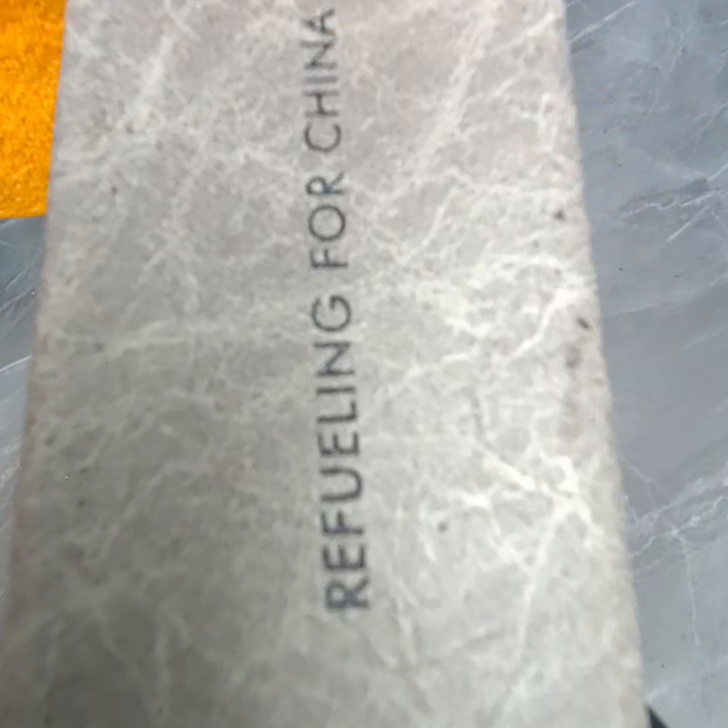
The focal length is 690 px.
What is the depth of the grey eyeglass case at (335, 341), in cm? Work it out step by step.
Real size ≈ 6.1 cm
Edge pixels: (37, 341), (600, 341)
Apparent size = 600 - 37 = 563 px
Distance from the camera = focal length * real size / apparent size = 690 * 6.1 / 563 = 7.5 cm
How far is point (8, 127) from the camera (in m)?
0.149
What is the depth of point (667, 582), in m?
0.217
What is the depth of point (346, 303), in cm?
7.6
